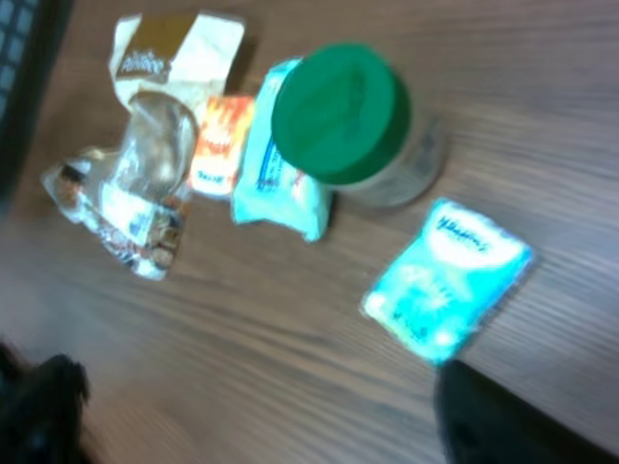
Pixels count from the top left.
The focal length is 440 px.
If this picture were rotated 180 degrees, would the jar at pixel x=355, y=135 end up to the right or left of the packet at pixel x=459, y=266?
Options: left | right
Answer: right
Seen from the camera, to align the gripper with the packet at pixel x=459, y=266, should I move the packet at pixel x=459, y=266 right or left?
Options: left | right
Answer: left
